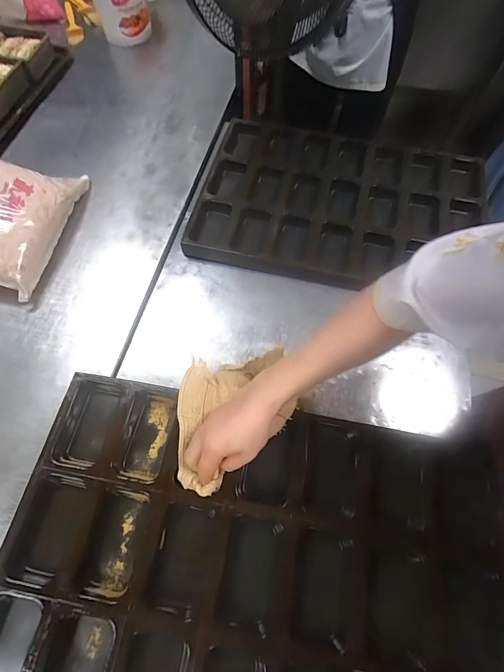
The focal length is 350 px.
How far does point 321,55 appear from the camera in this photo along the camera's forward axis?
40.90 inches

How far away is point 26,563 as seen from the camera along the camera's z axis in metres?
0.42

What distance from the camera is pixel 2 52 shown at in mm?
874

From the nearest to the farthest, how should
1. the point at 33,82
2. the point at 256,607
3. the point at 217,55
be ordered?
the point at 256,607 → the point at 33,82 → the point at 217,55

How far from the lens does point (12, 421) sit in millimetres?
563

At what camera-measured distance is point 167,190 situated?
2.467 feet

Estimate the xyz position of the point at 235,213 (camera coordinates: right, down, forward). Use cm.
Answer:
(-3.6, -26.2, 75.2)

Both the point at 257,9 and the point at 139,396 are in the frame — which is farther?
the point at 257,9

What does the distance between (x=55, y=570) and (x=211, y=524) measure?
0.19 meters

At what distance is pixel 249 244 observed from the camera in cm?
73.4

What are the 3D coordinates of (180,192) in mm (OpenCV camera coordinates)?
(-156, -314, 771)

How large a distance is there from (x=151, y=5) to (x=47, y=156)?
0.57 metres

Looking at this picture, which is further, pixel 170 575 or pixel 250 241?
pixel 250 241

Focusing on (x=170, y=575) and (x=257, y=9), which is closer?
(x=170, y=575)

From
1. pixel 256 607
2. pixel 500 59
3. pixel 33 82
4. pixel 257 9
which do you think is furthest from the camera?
pixel 500 59

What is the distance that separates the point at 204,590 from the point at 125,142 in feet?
3.39

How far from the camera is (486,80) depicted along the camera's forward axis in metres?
1.38

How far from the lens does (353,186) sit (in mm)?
782

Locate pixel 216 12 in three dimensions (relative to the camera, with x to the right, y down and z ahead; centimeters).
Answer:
(-6.3, -57.6, 62.8)

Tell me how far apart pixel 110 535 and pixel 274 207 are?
65.6 centimetres

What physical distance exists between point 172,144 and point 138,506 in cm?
77.1

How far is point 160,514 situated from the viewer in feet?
1.50

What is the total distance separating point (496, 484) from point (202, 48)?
4.648 feet
